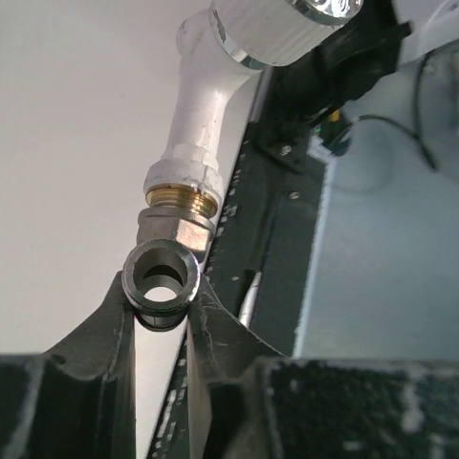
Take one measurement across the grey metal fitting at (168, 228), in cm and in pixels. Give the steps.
Physical span ~ 2.4 cm
Edge pixels: (138, 219), (210, 241)
Span in the image = sqrt((210 - 138)**2 + (241 - 219)**2) = 75 px
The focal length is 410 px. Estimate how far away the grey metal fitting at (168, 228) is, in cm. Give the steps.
Depth = focal length * physical span / span in the image = 410 * 2.4 / 75 = 13.1 cm
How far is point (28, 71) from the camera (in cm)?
36.9
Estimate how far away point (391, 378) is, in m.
0.033
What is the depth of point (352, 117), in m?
0.562
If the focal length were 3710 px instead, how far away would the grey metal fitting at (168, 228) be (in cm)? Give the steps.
Depth = focal length * physical span / span in the image = 3710 * 2.4 / 75 = 118.7 cm
